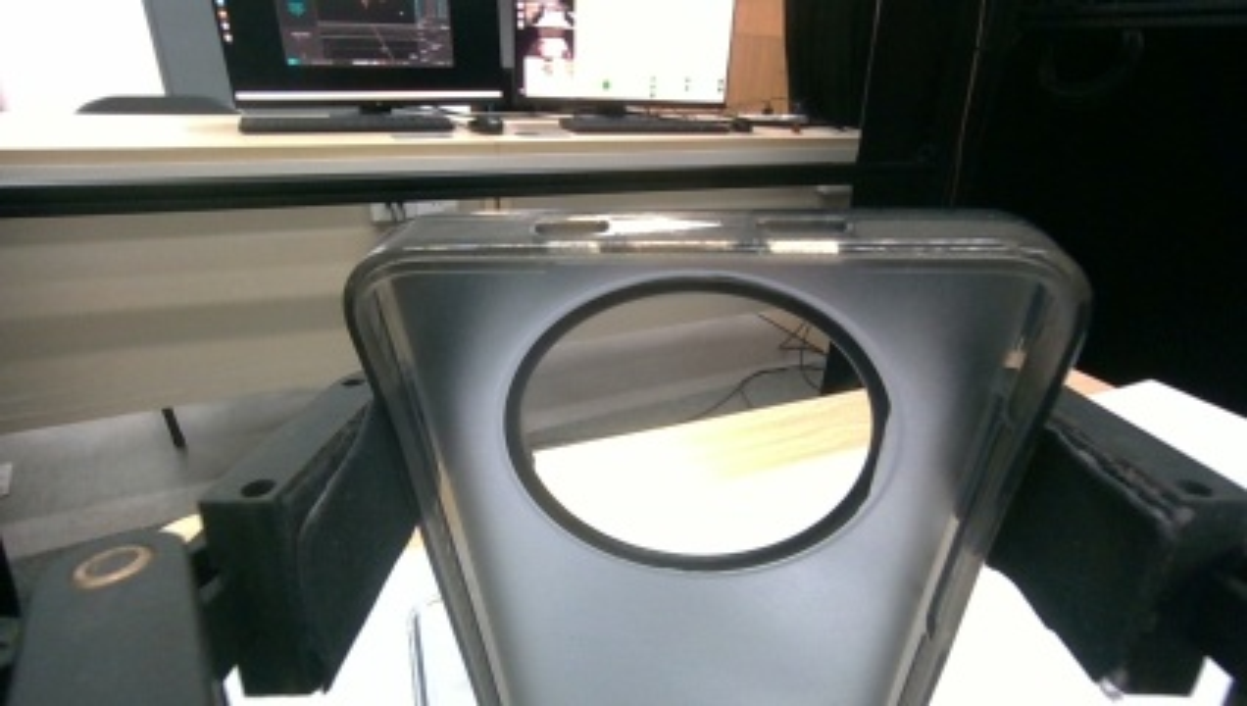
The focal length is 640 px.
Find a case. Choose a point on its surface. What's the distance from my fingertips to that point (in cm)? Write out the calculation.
Where the fingertips would meet: pixel (678, 395), depth ≈ 11.4 cm
Case: pixel (598, 622), depth ≈ 9.2 cm
Forward = object depth - fingertip depth = 9.2 - 11.4 = -2.2 cm
Right of the fingertips ≈ -1.3 cm
Down from the fingertips ≈ 3.2 cm
Straight-line distance = √(forward² + right² + down²) = √((-2.2)² + (-1.3)² + 3.2²) = 4.1 cm
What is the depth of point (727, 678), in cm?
9.7
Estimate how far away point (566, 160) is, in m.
1.124
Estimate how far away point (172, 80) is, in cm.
334.8
